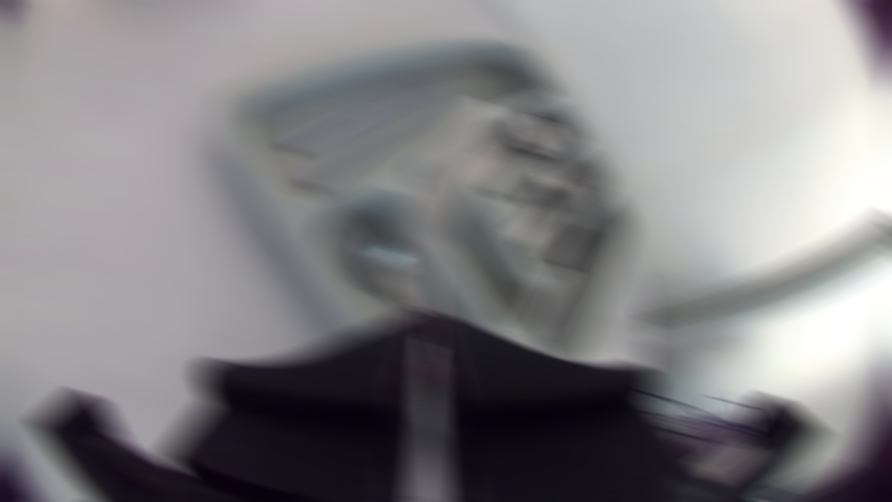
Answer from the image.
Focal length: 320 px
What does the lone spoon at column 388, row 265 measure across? about 21 mm
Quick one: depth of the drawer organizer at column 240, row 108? about 138 mm
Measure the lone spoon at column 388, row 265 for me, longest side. about 38 mm
